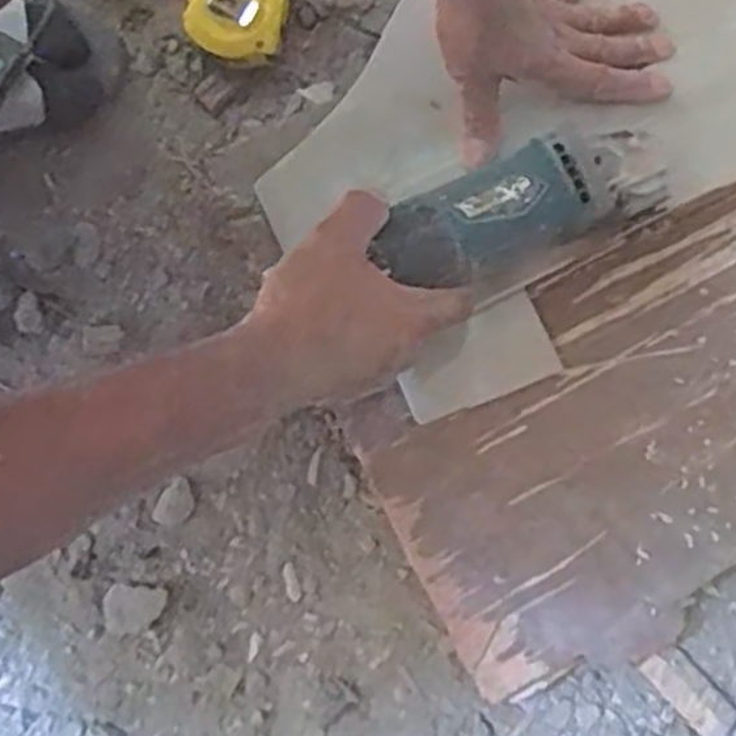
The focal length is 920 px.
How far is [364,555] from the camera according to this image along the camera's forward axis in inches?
23.63

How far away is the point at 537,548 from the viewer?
0.580m

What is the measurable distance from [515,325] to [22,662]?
14.58 inches

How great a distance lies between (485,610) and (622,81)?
0.344m

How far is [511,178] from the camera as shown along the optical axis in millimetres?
514

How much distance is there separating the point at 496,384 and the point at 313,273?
6.78 inches

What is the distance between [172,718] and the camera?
1.966 ft

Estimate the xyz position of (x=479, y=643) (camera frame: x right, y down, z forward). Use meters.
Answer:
(0.069, 0.163, 0.576)

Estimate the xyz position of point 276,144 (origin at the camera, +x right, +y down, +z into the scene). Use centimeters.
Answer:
(-6.2, -15.6, 63.0)

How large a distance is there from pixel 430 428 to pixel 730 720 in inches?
9.83

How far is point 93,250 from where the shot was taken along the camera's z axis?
649 mm

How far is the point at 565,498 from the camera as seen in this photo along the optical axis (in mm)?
585

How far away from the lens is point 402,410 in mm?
593

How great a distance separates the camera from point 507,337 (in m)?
0.591

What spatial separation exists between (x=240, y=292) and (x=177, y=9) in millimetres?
220

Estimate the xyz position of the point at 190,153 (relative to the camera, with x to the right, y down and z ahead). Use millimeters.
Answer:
(-123, -150, 636)

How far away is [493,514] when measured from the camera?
1.916 feet

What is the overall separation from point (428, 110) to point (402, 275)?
0.518 ft
